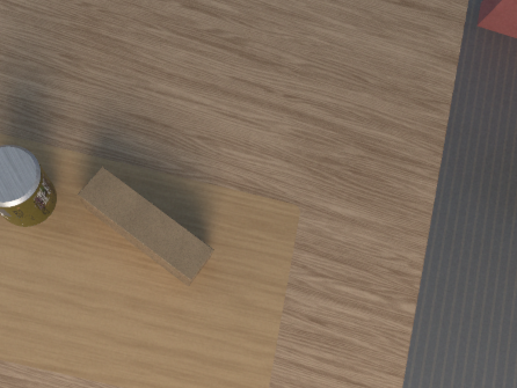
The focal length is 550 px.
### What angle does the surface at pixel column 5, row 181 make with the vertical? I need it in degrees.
90°

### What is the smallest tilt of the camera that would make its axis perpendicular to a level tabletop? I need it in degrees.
19°

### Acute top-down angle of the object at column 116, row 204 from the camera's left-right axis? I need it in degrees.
35°

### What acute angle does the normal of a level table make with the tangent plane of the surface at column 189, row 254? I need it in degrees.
90°

